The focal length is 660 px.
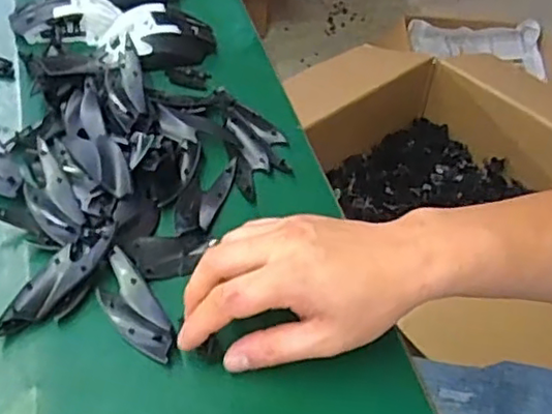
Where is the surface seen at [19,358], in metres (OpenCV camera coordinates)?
(-0.169, 0.100, 0.429)

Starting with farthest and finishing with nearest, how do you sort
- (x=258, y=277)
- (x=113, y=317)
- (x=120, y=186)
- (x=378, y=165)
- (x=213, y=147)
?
1. (x=378, y=165)
2. (x=213, y=147)
3. (x=120, y=186)
4. (x=113, y=317)
5. (x=258, y=277)

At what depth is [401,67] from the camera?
1210 millimetres

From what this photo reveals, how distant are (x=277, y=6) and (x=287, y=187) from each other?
1.516 meters

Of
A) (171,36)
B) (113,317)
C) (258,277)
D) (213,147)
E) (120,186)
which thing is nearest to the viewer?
(258,277)

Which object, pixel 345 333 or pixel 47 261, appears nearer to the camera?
pixel 345 333

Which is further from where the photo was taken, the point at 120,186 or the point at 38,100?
the point at 38,100

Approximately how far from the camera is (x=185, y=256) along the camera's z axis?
49.7cm

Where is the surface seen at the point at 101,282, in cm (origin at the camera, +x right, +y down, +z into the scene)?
(-12.5, 5.4, 47.2)

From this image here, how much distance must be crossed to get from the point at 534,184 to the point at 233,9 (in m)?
0.667

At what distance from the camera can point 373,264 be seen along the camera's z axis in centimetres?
41.1

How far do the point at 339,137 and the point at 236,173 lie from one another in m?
0.701

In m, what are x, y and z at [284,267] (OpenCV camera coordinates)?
(0.005, 0.037, 0.406)

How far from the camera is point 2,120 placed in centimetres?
58.2

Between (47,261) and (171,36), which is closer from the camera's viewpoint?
(47,261)

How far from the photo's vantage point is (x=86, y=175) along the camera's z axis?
1.727 ft

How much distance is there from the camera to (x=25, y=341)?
0.436 m

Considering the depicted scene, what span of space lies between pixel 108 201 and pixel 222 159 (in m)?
0.115

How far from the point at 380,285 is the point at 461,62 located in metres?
0.888

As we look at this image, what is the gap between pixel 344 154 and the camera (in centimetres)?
127.9

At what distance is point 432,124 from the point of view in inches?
49.59

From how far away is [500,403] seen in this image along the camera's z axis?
1.772ft

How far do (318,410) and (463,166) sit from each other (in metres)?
0.871
